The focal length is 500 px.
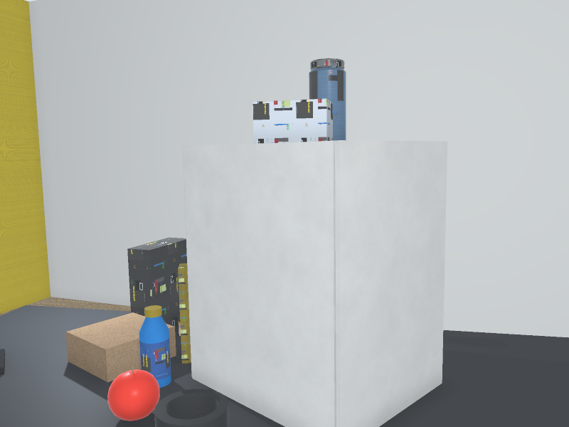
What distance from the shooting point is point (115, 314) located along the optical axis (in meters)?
1.313

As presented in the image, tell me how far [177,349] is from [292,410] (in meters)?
0.404

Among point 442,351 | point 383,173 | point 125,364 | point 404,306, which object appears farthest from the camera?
point 125,364

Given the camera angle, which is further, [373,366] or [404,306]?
[404,306]

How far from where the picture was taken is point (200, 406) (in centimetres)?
77.2

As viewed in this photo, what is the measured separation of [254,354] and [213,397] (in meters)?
0.089

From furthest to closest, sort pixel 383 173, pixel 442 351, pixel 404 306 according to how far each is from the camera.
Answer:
pixel 442 351 > pixel 404 306 > pixel 383 173

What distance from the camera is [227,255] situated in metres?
0.819

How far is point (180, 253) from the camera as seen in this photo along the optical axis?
3.996 ft

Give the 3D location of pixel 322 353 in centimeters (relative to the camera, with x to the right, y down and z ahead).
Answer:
(5.2, 19.2, 69.2)

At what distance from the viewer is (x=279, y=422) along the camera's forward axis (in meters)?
0.770

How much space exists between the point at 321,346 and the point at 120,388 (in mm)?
319

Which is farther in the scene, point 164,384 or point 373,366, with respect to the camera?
point 164,384

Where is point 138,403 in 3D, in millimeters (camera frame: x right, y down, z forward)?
(-220, 286, 758)

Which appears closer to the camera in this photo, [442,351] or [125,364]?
[442,351]

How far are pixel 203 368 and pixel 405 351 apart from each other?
1.169 feet

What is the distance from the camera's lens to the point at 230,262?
2.679 ft

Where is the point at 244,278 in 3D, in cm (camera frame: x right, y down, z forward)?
(-6.3, 10.3, 79.5)

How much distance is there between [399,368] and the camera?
2.579ft

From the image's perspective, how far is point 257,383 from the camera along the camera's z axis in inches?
31.41

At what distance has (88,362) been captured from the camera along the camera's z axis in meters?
0.958

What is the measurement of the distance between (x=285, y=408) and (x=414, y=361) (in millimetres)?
224

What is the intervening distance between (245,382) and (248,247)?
0.740 feet
